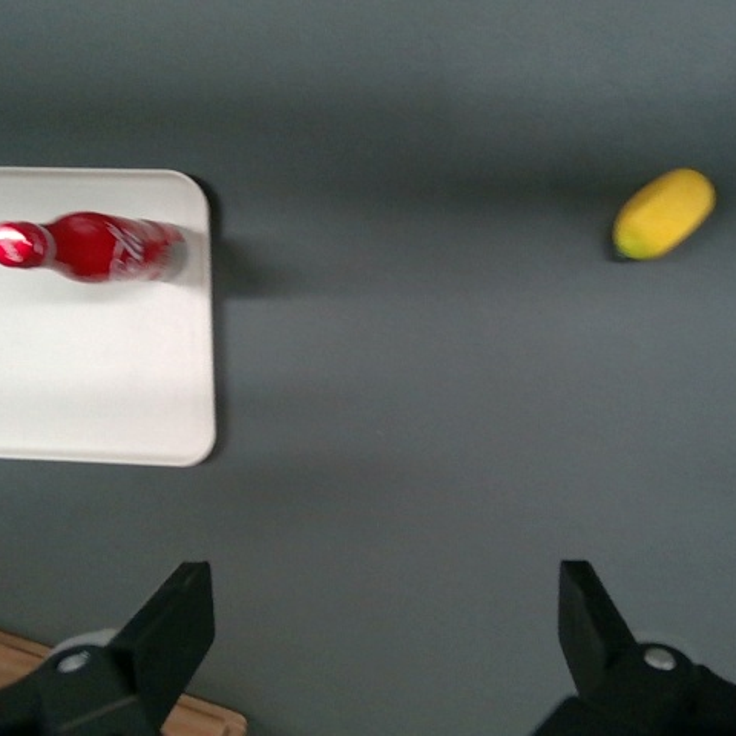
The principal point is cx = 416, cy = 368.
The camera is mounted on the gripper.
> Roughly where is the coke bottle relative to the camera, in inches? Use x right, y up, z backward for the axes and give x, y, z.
(-8.7, 3.3, -15.8)
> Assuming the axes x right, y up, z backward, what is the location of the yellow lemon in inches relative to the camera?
(7.8, 5.0, -18.0)
